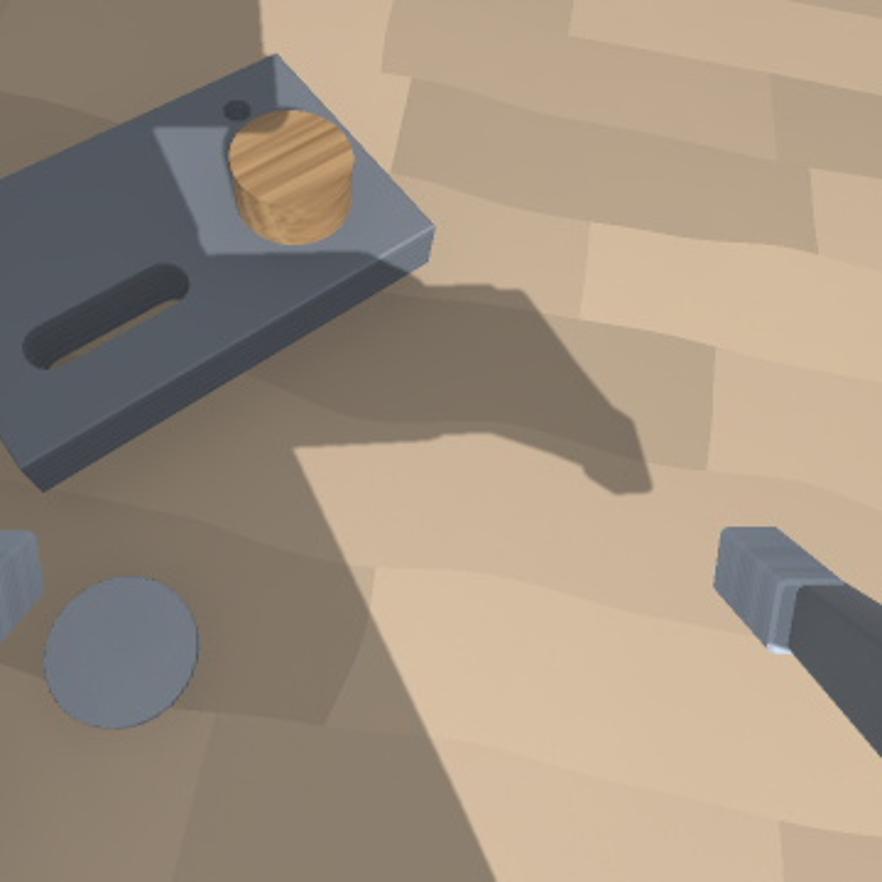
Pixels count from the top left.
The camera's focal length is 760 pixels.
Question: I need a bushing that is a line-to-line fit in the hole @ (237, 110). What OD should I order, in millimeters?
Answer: 6

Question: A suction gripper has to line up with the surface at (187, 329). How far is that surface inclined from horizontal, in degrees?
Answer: 0

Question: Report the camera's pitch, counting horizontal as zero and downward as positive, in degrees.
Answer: 66

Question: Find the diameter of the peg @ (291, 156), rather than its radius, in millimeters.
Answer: 22

